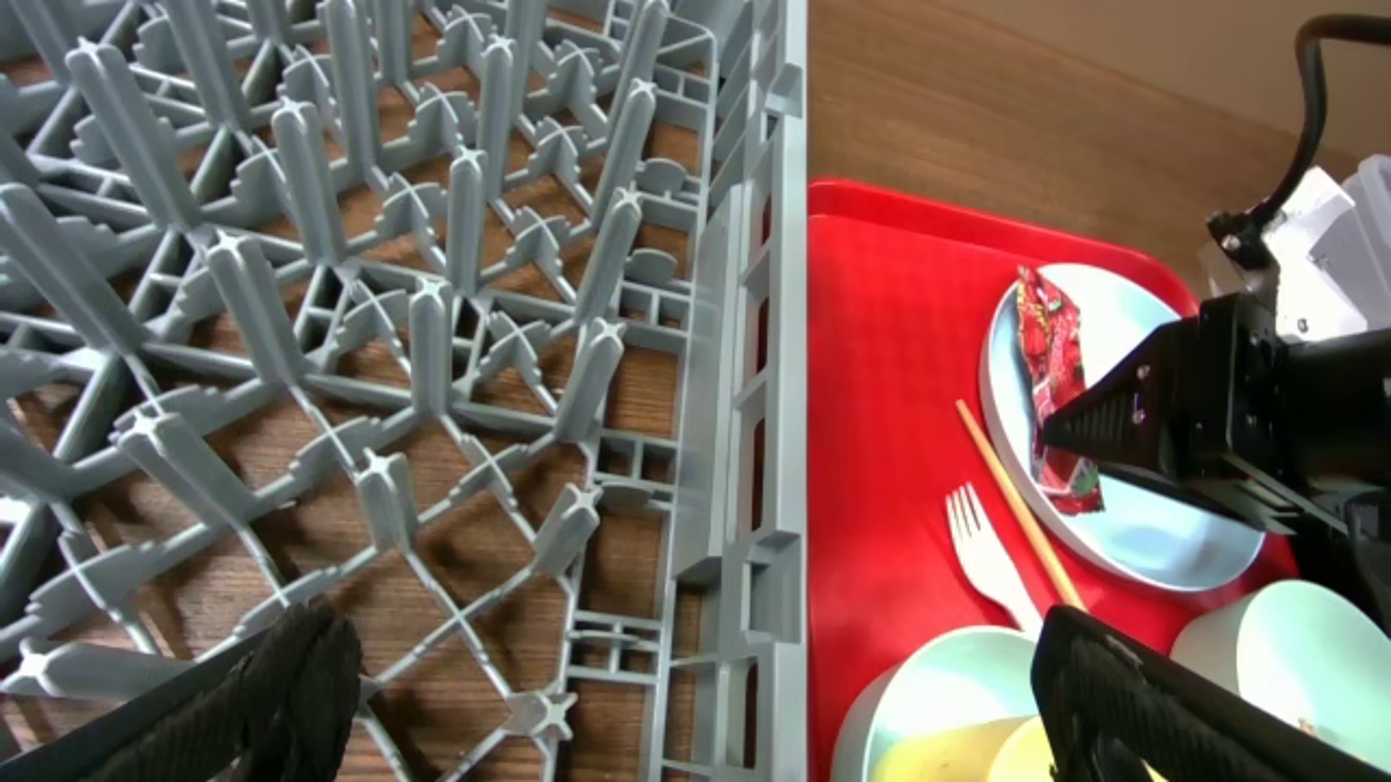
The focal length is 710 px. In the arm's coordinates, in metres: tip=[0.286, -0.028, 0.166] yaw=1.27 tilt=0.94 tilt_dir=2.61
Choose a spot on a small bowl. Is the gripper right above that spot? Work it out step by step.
Small bowl: pixel (1287, 648)
Where the gripper would land: (551, 693)
Error right in the image ≈ 0.348 m
Error up in the image ≈ 0.028 m
Image right, in the arm's axes = (cos(yaw), sin(yaw)) = (cos(1.27), sin(1.27)) = (0.296, 0.955)
Image up, in the arm's axes = (-sin(yaw), cos(yaw)) = (-0.955, 0.296)
Move = error right × image right + error up × image up = 0.348 × (0.296, 0.955) + 0.028 × (-0.955, 0.296) = (0.076, 0.341) m
New position = tip + move = (0.286, -0.028) + (0.076, 0.341) = (0.362, 0.313) m
Distance to move = √(0.076² + 0.341²) = 0.349 m
Lined up (within 0.02 m)? 0.349 ≥ 0.02, so no
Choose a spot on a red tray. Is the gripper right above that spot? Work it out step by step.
Red tray: pixel (916, 259)
Where the gripper would land: (551, 693)
Error right in the image ≈ 0.182 m
Error up in the image ≈ 0.229 m
Image right, in the arm's axes = (cos(yaw), sin(yaw)) = (cos(1.27), sin(1.27)) = (0.296, 0.955)
Image up, in the arm's axes = (-sin(yaw), cos(yaw)) = (-0.955, 0.296)
Move = error right × image right + error up × image up = 0.182 × (0.296, 0.955) + 0.229 × (-0.955, 0.296) = (-0.165, 0.242) m
New position = tip + move = (0.286, -0.028) + (-0.165, 0.242) = (0.121, 0.214) m
Distance to move = √((-0.165)² + 0.242²) = 0.293 m
Lined up (within 0.02 m)? 0.293 ≥ 0.02, so no
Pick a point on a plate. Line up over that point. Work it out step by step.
Plate: pixel (1166, 544)
Where the gripper would land: (551, 693)
Error right in the image ≈ 0.308 m
Error up in the image ≈ 0.079 m
Image right, in the arm's axes = (cos(yaw), sin(yaw)) = (cos(1.27), sin(1.27)) = (0.296, 0.955)
Image up, in the arm's axes = (-sin(yaw), cos(yaw)) = (-0.955, 0.296)
Move = error right × image right + error up × image up = 0.308 × (0.296, 0.955) + 0.079 × (-0.955, 0.296) = (0.016, 0.318) m
New position = tip + move = (0.286, -0.028) + (0.016, 0.318) = (0.302, 0.290) m
Distance to move = √(0.016² + 0.318²) = 0.318 m
Lined up already (within 0.02 m)? 0.318 ≥ 0.02, so no
